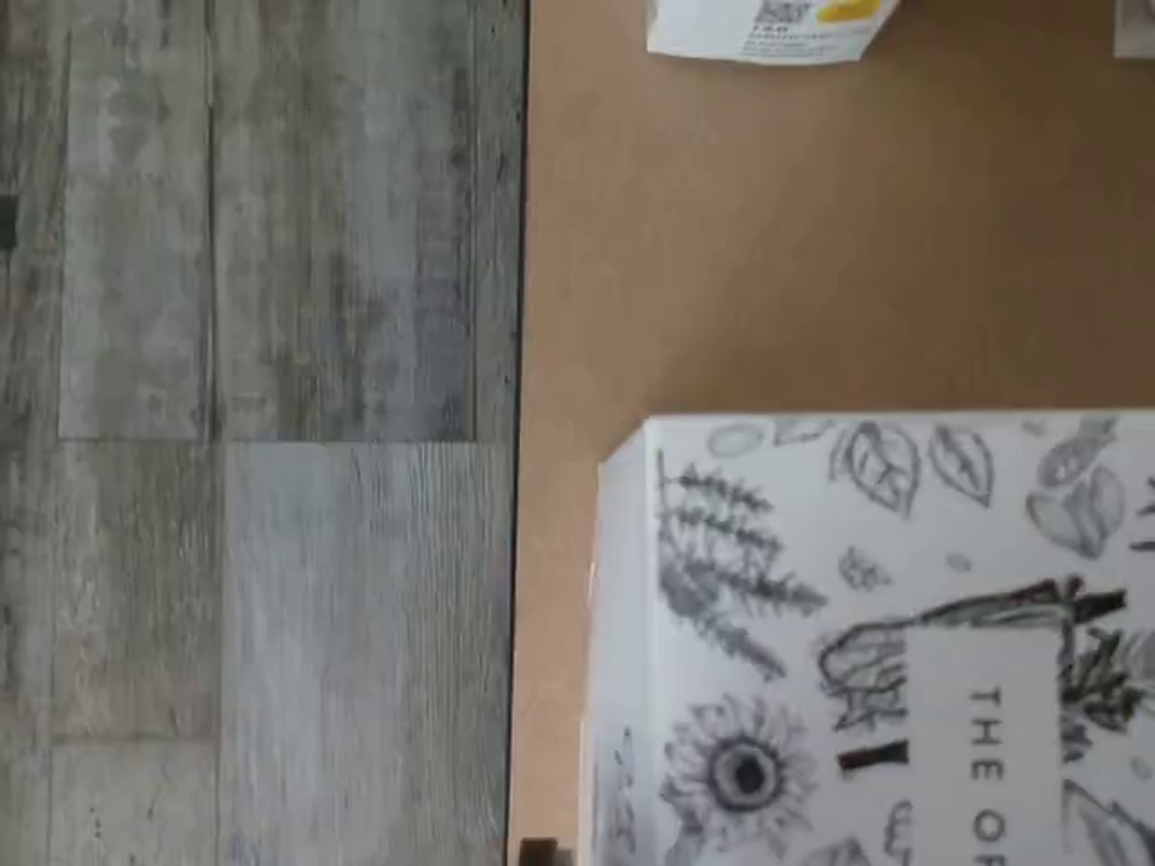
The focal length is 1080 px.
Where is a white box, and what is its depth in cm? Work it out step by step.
Position in the image: (755, 31)
Opposite edges: (648, 32), (876, 32)
Apparent span = 876 - 648 = 228 px
Actual span ≈ 5.7 cm
Depth = focal length × actual span / apparent span = 1080 × 5.7 / 228 = 27.0 cm
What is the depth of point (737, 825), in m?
0.106
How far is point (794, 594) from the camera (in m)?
0.107
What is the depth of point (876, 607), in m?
0.107
